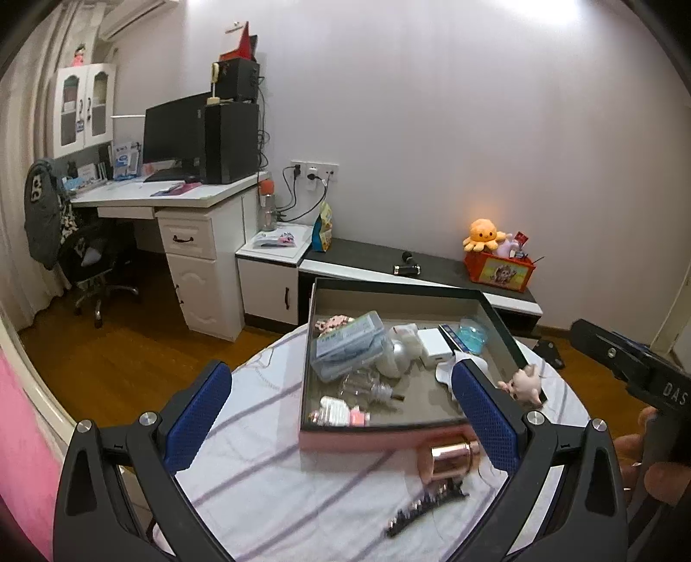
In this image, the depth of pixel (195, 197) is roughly 86.0 centimetres.
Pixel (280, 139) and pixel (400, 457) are 138.1 centimetres apart.
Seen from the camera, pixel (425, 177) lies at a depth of 117.2 centimetres.
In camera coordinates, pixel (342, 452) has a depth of 23.0 centimetres.
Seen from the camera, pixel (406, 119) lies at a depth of 104.2 centimetres.
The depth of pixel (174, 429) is 6.0 centimetres.
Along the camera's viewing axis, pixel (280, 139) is 119.4 centimetres out.
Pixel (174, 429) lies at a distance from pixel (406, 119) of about 132.4 centimetres.
